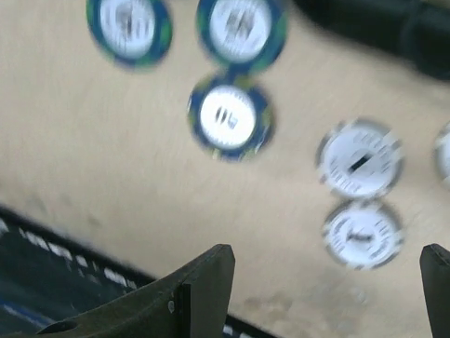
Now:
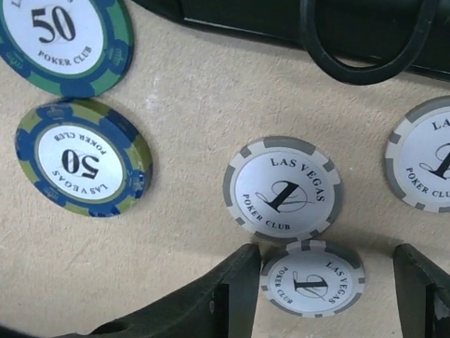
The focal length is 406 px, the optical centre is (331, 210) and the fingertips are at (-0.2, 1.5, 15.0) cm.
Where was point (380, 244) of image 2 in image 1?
[422, 215]
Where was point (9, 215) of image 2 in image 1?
[162, 150]
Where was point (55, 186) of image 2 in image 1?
[204, 131]
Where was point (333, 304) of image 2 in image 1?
[374, 258]
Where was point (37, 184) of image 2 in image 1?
[193, 128]
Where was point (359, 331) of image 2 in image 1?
[392, 290]
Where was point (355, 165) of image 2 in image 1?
[414, 148]
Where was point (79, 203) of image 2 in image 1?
[215, 146]
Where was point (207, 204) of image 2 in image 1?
[304, 161]
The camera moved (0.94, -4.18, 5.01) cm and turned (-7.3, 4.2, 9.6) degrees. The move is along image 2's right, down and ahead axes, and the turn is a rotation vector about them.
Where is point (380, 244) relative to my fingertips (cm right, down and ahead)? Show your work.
Same point in image 1: (422, 215)
Lens distortion: small
Without the rotation = (422, 215) rotated by (7.3, -4.2, -9.6) degrees = (387, 151)
Parallax in y = 151 - 244 = -93 px
Pixels from centre = 151 - 210 = -59 px
Depth = (focal length * move down - pixels from centre * move ahead) / parallax = (406 * (-4.18) - (-59) * 5.01) / (-93) = (-1697.08 - (-295.59)) / (-93) = -1401.49 / (-93) = 15.1 cm
Right of the camera = (x - centre x) * depth / focal length = (380 - 331) * 15.1 / 406 = 1.8 cm
Down from the camera = (y - centre y) * depth / focal length = (244 - 210) * 15.1 / 406 = 1.3 cm
Offset = (right, down, depth) - fingertips = (1.8, 1.3, 15.1) - (-0.2, 1.5, 15.0) = (2.0, -0.2, 0.1) cm
Between the fingers? maybe
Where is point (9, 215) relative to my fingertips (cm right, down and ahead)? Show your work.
Same point in image 1: (162, 150)
Lens distortion: small
Without the rotation = (162, 150) rotated by (7.3, -4.2, -9.6) degrees = (109, 127)
Parallax in x = 109 - 9 = 100 px
Pixels from centre = 109 - 331 = -222 px
Depth = (focal length * move right - pixels from centre * move ahead) / parallax = (406 * 0.94 - (-222) * 5.01) / 100 = (381.64 - (-1112.22)) / 100 = 1493.86 / 100 = 14.9 cm
Right of the camera ≈ -12.0 cm
Down from the camera ≈ 0.2 cm
Offset = (right, down, depth) - fingertips = (-12.0, 0.2, 14.9) - (-0.2, 1.5, 15.0) = (-11.8, -1.3, -0.1) cm
Between the fingers? no
